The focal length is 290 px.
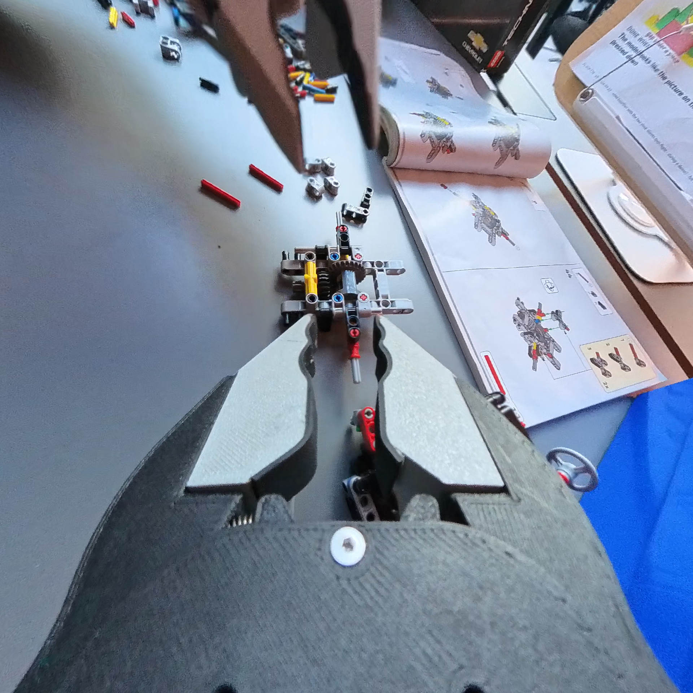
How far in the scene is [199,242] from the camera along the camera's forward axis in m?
0.196

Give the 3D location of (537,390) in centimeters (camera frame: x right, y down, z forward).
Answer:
(14.6, 3.3, 22.2)

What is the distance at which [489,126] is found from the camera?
11.60 inches

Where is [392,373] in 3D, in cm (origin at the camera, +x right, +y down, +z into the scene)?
(1.5, 0.9, 9.6)

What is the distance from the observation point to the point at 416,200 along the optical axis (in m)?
0.272

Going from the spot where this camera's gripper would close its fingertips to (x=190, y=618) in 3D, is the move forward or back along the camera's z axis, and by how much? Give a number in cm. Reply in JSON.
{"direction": "back", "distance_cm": 11.1}

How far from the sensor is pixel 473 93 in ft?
1.326

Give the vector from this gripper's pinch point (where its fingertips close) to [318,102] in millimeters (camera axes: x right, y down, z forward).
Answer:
(-28, -236, 146)

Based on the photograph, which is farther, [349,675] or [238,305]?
[238,305]

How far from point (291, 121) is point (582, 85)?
380mm

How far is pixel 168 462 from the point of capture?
0.222 feet

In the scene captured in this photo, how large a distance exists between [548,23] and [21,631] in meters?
2.870

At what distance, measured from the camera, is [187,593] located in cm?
4.4

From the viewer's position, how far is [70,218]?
0.178 meters

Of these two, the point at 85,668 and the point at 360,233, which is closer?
the point at 85,668

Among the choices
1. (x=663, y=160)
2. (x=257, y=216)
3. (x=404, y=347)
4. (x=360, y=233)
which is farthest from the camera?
(x=663, y=160)

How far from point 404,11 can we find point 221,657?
71.0cm

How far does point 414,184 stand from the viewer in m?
0.281

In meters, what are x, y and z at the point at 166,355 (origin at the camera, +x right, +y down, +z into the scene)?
(-0.101, 0.005, 0.162)

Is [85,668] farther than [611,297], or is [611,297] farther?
[611,297]

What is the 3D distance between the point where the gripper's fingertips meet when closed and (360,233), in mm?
120

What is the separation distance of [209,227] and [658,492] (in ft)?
1.033

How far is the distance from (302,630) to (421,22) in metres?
0.703

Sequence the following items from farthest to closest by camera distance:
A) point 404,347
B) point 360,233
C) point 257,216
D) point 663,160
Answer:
point 663,160
point 360,233
point 257,216
point 404,347

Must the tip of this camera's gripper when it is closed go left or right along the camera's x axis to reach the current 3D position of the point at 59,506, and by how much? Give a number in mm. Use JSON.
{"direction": "left", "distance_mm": 124}

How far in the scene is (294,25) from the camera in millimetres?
344
